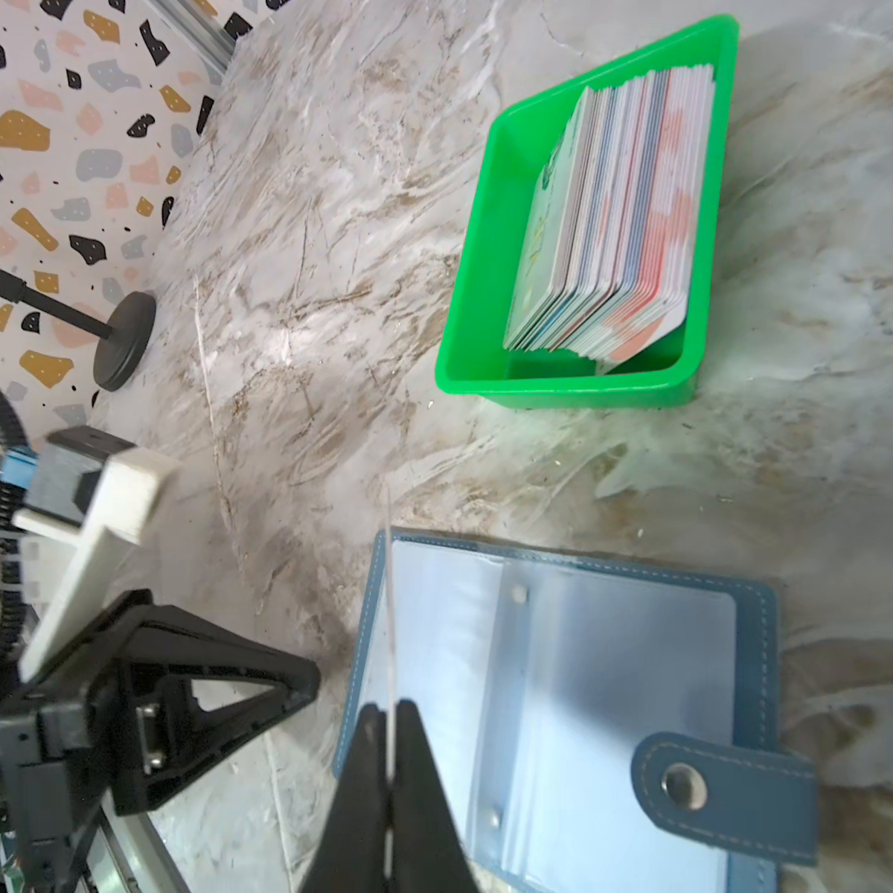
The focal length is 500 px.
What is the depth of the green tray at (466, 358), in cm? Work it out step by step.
True span: about 13.4 cm
Edges: (565, 406), (602, 66)
Span in pixels = sqrt((602 - 565)^2 + (406 - 66)^2) = 342 px
Depth = focal length * true span / span in pixels = 500 * 13.4 / 342 = 19.6 cm
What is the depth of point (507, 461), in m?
0.221
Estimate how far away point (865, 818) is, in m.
0.125
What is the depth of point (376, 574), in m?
0.247
